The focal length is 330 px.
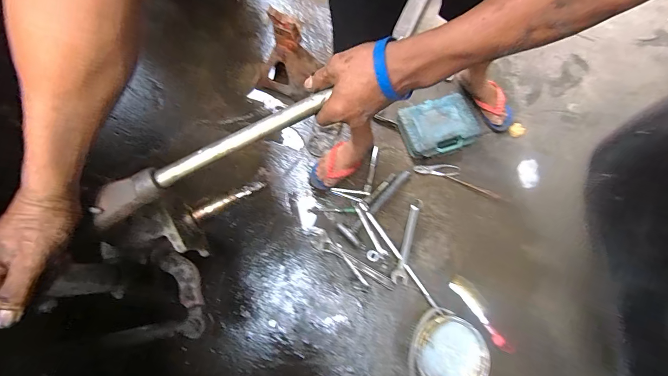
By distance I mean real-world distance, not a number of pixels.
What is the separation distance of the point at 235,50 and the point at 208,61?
0.111m

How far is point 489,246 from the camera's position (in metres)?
0.985

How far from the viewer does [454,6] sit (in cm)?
60.5

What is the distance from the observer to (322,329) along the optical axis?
921mm

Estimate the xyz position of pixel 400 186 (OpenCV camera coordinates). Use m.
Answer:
(0.212, -0.006, 1.041)

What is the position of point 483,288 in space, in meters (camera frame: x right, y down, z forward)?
(0.431, 0.290, 0.941)

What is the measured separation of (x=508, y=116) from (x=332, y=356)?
3.137 feet

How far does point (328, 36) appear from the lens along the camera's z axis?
122.8 centimetres

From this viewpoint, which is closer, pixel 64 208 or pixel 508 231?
pixel 64 208

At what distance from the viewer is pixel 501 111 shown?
110.8cm

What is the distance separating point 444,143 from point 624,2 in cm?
80.9

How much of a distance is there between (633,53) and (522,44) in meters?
1.410

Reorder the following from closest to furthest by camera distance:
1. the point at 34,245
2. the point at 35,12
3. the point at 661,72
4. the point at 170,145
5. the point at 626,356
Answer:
the point at 35,12 → the point at 34,245 → the point at 626,356 → the point at 170,145 → the point at 661,72

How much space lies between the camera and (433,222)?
3.428 feet

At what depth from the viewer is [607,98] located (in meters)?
1.172

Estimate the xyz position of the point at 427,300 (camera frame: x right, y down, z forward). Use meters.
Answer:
(0.261, 0.314, 0.911)

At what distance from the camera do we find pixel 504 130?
1.113 metres

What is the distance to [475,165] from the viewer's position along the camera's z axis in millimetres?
1100

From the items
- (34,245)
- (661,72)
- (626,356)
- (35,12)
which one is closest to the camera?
(35,12)

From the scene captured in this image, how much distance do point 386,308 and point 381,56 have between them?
2.594 ft

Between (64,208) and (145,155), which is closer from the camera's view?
(64,208)

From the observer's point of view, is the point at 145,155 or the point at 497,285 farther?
the point at 145,155

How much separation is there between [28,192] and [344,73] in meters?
0.330
